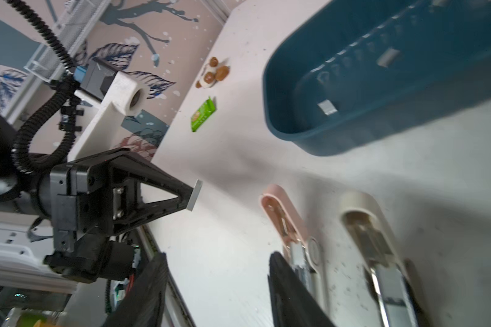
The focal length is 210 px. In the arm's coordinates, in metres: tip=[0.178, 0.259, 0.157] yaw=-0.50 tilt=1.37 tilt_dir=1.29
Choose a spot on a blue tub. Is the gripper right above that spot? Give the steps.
Blue tub: at (401, 54)
Spot straight below the gripper: (346, 307)
Offset right in the image: about 0.147 m
Offset up in the image: about 0.185 m
Image right, in the arm's axes = (cos(yaw), sin(yaw)) = (cos(-0.50), sin(-0.50)) = (0.878, -0.479)
Image up, in the arm's axes = (-sin(yaw), cos(yaw)) = (0.479, 0.878)
Move = offset right * image right + offset up * image up = 0.147 * (0.878, -0.479) + 0.185 * (0.479, 0.878) = (0.218, 0.092) m
New position = tip + move = (0.178, 0.259) + (0.218, 0.092) = (0.396, 0.351) m
Length of the move = sqrt(0.218^2 + 0.092^2) = 0.237 m
Lined up (within 0.02 m)? 0.237 >= 0.02, so no
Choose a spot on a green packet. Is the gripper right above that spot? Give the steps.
Green packet: at (207, 109)
Spot straight below the gripper: (346, 307)
Offset right in the image: about -0.147 m
Offset up in the image: about 0.378 m
Image right, in the arm's axes = (cos(yaw), sin(yaw)) = (cos(-0.50), sin(-0.50)) = (0.878, -0.479)
Image up, in the arm's axes = (-sin(yaw), cos(yaw)) = (0.479, 0.878)
Move = offset right * image right + offset up * image up = -0.147 * (0.878, -0.479) + 0.378 * (0.479, 0.878) = (0.052, 0.402) m
New position = tip + move = (0.178, 0.259) + (0.052, 0.402) = (0.230, 0.661) m
Length of the move = sqrt(0.052^2 + 0.402^2) = 0.405 m
Lined up (within 0.02 m)? 0.405 >= 0.02, so no
